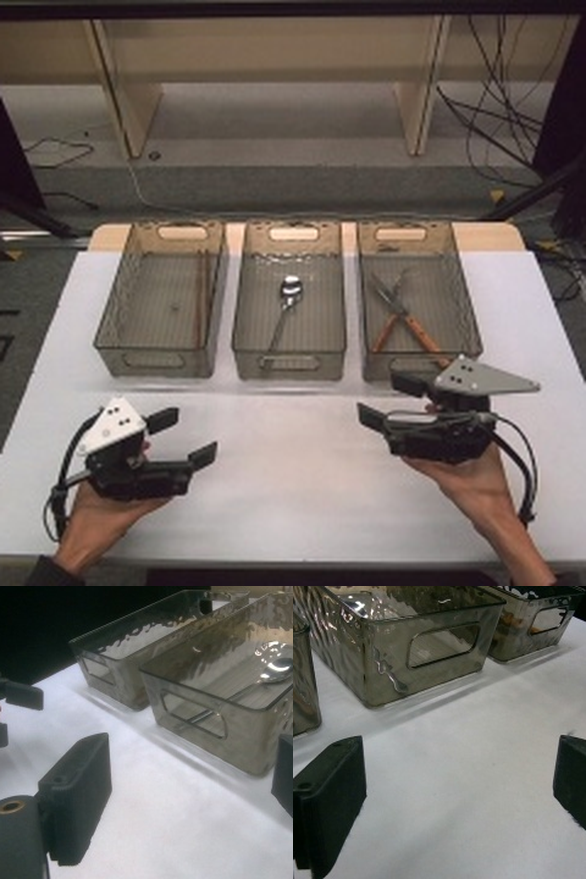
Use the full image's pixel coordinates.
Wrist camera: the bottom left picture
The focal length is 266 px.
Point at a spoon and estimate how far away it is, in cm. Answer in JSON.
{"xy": [269, 671], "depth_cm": 33.7}
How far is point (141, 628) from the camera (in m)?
0.480
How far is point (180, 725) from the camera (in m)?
0.285
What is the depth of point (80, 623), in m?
0.596
